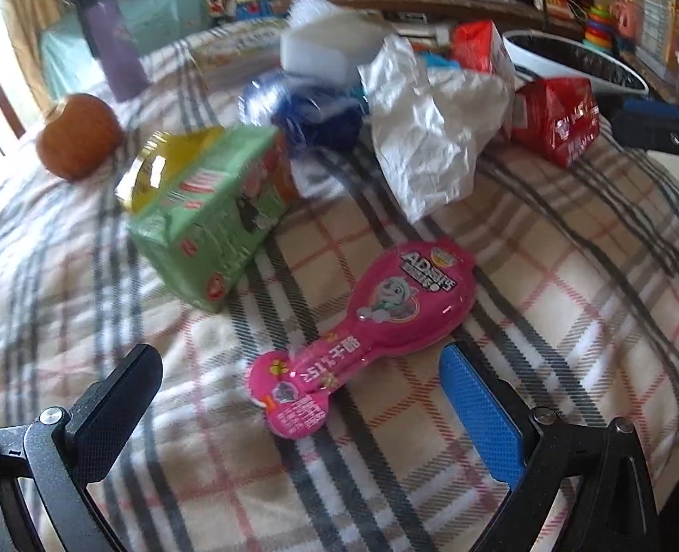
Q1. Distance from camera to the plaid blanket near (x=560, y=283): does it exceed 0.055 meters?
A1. Yes

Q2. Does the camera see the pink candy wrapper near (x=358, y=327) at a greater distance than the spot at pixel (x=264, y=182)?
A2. No

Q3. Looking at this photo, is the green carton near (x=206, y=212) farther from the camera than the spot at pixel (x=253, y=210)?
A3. No

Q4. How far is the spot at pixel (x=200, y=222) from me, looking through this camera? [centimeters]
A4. 12.3 centimeters

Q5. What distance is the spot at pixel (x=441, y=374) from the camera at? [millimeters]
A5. 112 millimeters

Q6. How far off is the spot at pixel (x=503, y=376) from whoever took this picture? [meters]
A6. 0.116 meters

